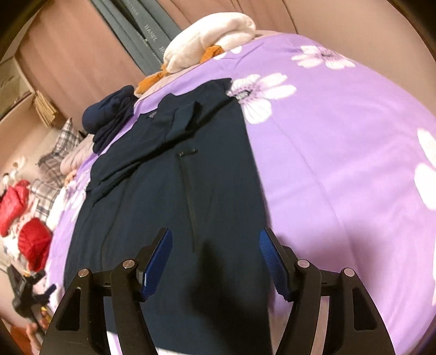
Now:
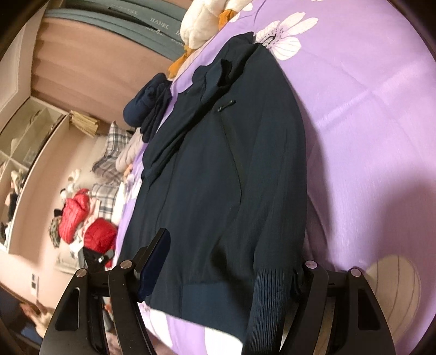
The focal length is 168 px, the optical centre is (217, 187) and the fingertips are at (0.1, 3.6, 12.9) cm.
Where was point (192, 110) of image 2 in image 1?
[152, 142]
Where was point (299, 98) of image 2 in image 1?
[255, 169]
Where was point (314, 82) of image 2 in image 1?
[273, 156]
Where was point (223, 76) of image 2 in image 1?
[192, 120]
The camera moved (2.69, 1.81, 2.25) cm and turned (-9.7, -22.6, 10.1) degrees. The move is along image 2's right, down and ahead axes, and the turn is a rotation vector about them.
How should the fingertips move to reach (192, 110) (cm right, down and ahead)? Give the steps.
In image 1: (152, 142)
Lens distortion: too large to triangulate
Depth ~ 30.5 cm
Right of the camera ~ -5.0 cm
Down from the camera ~ -15.1 cm
Offset = (right, down, depth) - fingertips = (-5.0, -15.1, 30.5) - (0.1, 3.6, 12.9) = (-5.1, -18.7, 17.6) cm
Between the fingers? no
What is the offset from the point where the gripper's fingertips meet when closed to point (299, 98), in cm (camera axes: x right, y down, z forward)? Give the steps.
In image 1: (255, 169)
Lens distortion: too large to triangulate
Depth ~ 12.4 cm
Right of the camera ~ 7.4 cm
Down from the camera ~ -8.0 cm
Offset = (right, down, depth) - fingertips = (7.4, -8.0, 12.4) - (0.1, 3.6, 12.9) = (7.3, -11.6, -0.5) cm
Between the fingers? no
